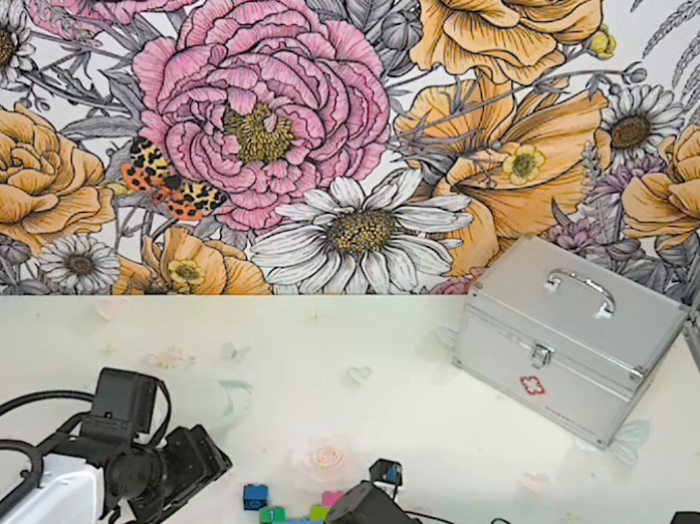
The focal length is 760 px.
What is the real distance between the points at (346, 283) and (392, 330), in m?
0.119
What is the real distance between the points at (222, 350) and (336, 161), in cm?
33.2
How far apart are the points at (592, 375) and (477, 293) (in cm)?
18.5
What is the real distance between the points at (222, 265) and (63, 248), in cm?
24.8
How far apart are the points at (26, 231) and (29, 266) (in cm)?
7.6
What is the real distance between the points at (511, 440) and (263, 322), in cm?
42.6
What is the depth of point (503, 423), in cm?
110.9
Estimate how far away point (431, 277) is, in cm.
124.9
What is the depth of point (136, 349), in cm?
118.1
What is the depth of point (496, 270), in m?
1.063
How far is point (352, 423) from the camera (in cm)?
111.0
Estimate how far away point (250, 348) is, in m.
1.178
